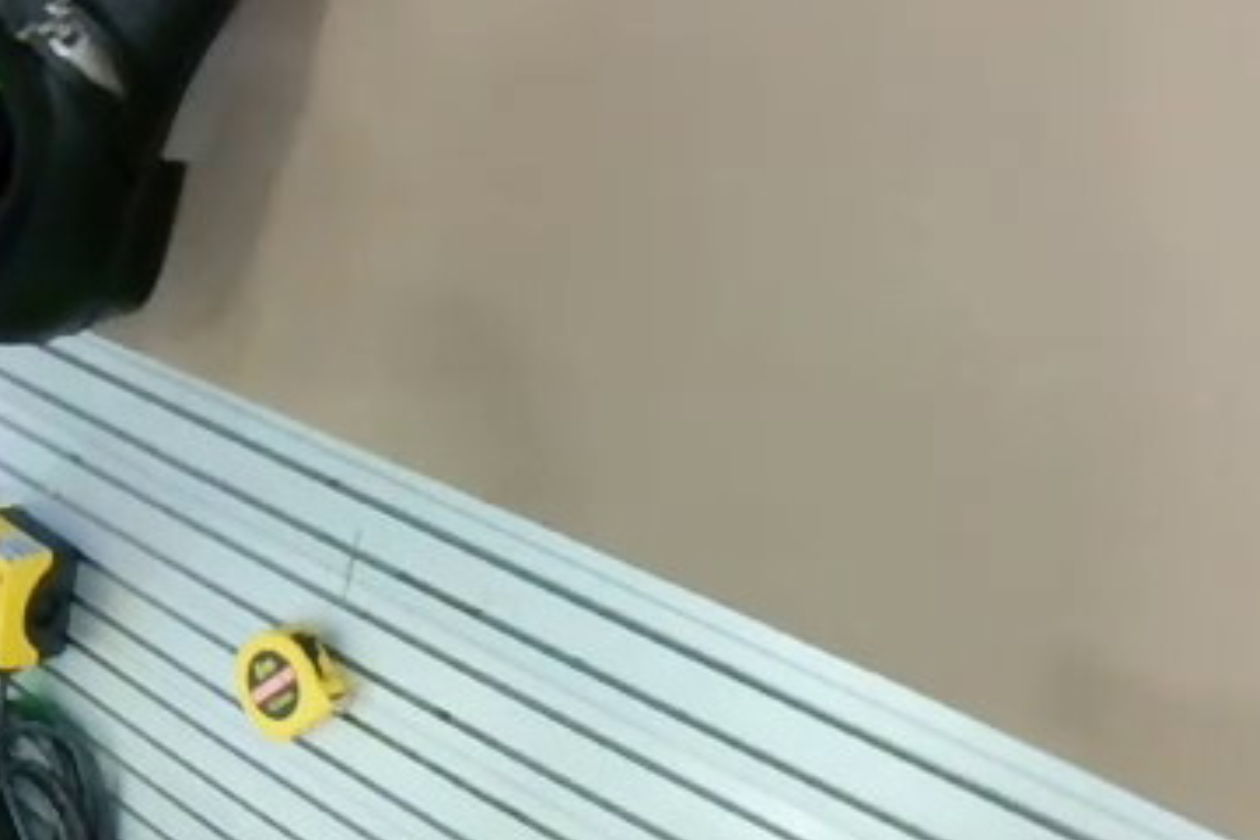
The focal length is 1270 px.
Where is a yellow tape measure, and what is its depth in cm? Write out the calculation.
Position in the image: (288, 680)
Edge pixels: (260, 639), (314, 725)
Span in pixels = √((314 - 260)² + (725 - 639)²) = 102 px
Real span ≈ 5.6 cm
Depth = focal length · real span / span in pixels = 1270 · 5.6 / 102 = 69.7 cm
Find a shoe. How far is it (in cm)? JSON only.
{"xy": [89, 1], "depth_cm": 38.2}
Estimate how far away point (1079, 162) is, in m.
0.321
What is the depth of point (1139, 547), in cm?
33.3
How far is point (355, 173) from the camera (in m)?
0.450
